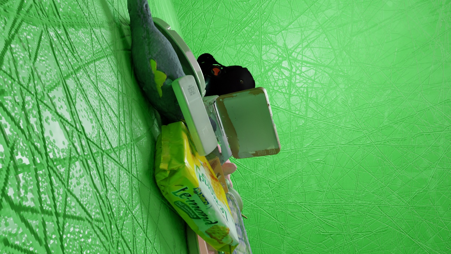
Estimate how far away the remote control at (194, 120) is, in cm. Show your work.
Edge pixels: (180, 77), (209, 153)
Actual size across the line of sight ≈ 15.2 cm
Size in the image = √((209 − 180)² + (153 − 77)²) = 81 px
Focal length ≈ 320 px
Depth = focal length × actual size / size in the image = 320 × 15.2 / 81 = 60.0 cm
